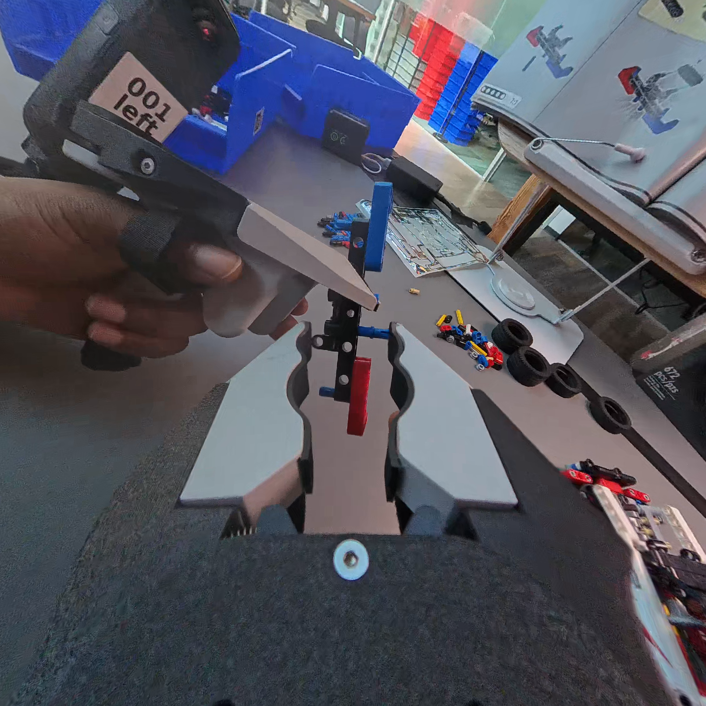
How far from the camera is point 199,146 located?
33.8cm

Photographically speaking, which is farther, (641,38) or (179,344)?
(641,38)

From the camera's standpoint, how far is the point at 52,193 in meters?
0.120

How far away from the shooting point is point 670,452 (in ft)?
1.182

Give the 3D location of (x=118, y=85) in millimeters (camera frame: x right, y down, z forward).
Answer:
(-111, -127, 140)

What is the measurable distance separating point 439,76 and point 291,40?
4.986m

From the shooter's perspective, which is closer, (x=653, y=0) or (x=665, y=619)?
(x=665, y=619)

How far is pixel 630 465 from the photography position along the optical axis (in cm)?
31.9

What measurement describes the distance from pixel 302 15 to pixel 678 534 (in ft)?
15.264

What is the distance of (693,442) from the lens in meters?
0.387

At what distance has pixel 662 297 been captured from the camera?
10.232 ft

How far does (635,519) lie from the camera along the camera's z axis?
23.2 cm

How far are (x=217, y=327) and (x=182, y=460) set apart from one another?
0.080 m

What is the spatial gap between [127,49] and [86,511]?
0.711 feet

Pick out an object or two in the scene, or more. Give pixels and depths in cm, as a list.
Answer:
- small build (353, 343): 14.3 cm

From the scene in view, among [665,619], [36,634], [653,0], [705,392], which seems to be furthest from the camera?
[705,392]

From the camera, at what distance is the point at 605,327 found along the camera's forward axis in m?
2.321

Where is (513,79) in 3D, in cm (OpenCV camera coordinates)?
(18.5, -31.5, 34.2)
